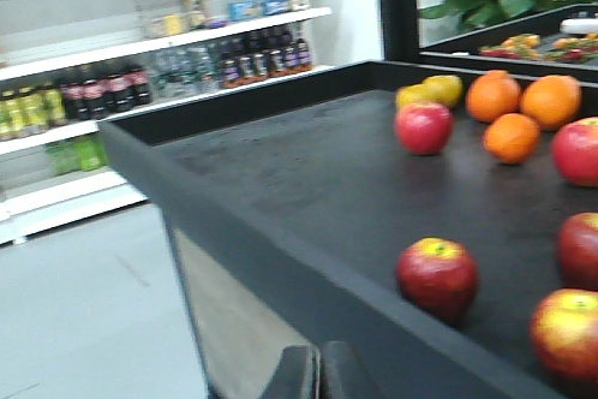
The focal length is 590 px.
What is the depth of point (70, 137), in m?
2.92
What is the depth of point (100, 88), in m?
2.81
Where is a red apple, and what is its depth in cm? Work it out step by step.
Location: (588, 147)
Edge pixels: (589, 118), (589, 185)
Apparent size = 185 - 118 = 67 px
True size ~ 9.3 cm
Distance = focal length * true size / apparent size = 590 * 9.3 / 67 = 81.9 cm
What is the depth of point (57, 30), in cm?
286.5
